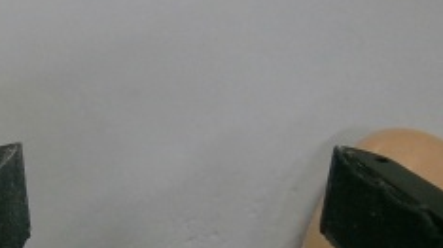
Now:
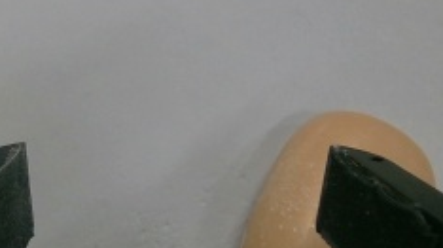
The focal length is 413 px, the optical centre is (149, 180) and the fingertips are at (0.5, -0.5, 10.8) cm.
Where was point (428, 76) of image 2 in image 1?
out of view
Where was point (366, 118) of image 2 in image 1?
[426, 137]
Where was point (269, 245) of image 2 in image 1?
out of view
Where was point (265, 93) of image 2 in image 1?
[315, 106]
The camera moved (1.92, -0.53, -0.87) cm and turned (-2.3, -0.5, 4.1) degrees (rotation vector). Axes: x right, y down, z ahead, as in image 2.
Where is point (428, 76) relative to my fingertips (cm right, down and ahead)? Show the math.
Same point in image 1: out of view, so can't triangulate
Estimated depth ≈ 19.3 cm
Right of the camera ≈ 13.2 cm
Down from the camera ≈ -4.9 cm
Offset = (right, down, depth) - fingertips = (13.2, -4.9, 19.3) - (0.5, -0.5, 10.8) = (12.7, -4.4, 8.5) cm
If I closed now, would that point be between the fingertips? no
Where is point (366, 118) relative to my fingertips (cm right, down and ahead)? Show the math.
Same point in image 1: (426, 137)
Lens distortion: small
Without the rotation = (426, 137) rotated by (2.3, 0.5, -4.1) degrees = (429, 100)
Disparity in x = 429 - 366 = 63 px
Pixels from centre = 429 - 149 = 280 px
Depth = (focal length · move right - pixels from centre · move ahead) / disparity = (413 · 1.92 - 280 · (-0.87)) / 63 = (792.96 - (-243.6)) / 63 = 1036.56 / 63 = 16.5 cm
Right of the camera = (x - centre x) · depth / focal length = (366 - 149) · 16.5 / 413 = 8.7 cm
Down from the camera = (y - centre y) · depth / focal length = (118 - 180) · 16.5 / 413 = -2.5 cm
Offset = (right, down, depth) - fingertips = (8.7, -2.5, 16.5) - (0.5, -0.5, 10.8) = (8.2, -2.0, 5.7) cm
If I closed now, would that point be between the fingertips? no
